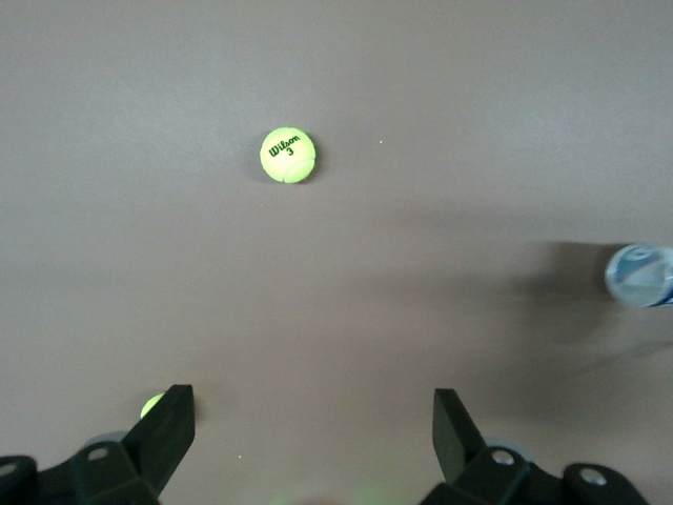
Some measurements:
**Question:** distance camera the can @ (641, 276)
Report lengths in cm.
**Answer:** About 53.3 cm

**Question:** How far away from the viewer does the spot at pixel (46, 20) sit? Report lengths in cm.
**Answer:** About 51.7 cm

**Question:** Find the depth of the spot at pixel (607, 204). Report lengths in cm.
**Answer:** About 56.5 cm

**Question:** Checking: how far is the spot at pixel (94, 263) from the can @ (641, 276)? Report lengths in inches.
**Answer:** About 29.8 in

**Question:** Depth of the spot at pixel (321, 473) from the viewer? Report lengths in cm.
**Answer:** About 66.1 cm

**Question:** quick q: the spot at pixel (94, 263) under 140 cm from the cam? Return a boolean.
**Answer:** True

